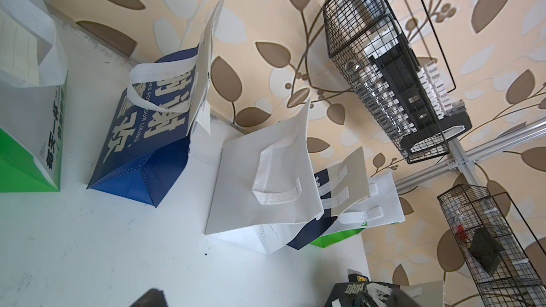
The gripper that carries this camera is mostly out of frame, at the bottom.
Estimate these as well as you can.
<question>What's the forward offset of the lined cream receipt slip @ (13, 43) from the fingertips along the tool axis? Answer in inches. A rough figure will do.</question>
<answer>roughly 7 inches</answer>
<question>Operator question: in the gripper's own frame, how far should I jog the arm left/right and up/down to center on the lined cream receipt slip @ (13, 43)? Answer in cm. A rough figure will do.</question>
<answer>left 25 centimeters, then up 10 centimeters</answer>
